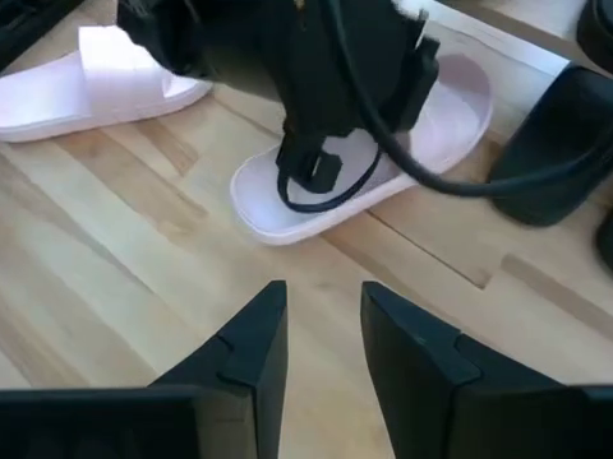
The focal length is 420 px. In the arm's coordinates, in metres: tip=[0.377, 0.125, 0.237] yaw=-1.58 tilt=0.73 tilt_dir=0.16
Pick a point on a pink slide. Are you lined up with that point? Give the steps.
Pink slide: pixel (360, 152)
Going straight down, the gripper lands at: (352, 357)
Gap right in the picture ~ 0.015 m
Gap up in the picture ~ 0.151 m
Picture right, in the arm's axes = (cos(yaw), sin(yaw)) = (cos(-1.58), sin(-1.58)) = (-0.009, -1.000)
Picture up, in the arm's axes = (-sin(yaw), cos(yaw)) = (1.000, -0.009)
Move = gap right * picture right + gap up * picture up = 0.015 * (-0.009, -1.000) + 0.151 * (1.000, -0.009) = (0.151, -0.016) m
Goal = tip + move = (0.377, 0.125) + (0.151, -0.016) = (0.528, 0.109) m
Length of the move = sqrt(0.151**2 + (-0.016)**2) = 0.152 m
Lined up (within 0.02 m)? 0.152 >= 0.02, so no
